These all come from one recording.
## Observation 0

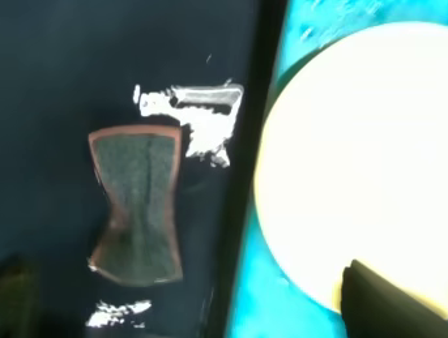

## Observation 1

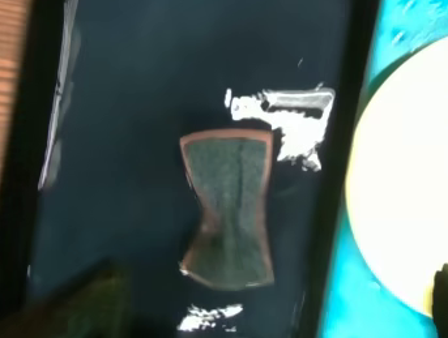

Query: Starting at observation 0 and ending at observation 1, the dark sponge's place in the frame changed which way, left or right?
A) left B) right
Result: B)
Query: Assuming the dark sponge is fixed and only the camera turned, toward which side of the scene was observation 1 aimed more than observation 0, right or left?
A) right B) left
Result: B)
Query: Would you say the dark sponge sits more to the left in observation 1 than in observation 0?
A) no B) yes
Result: A)
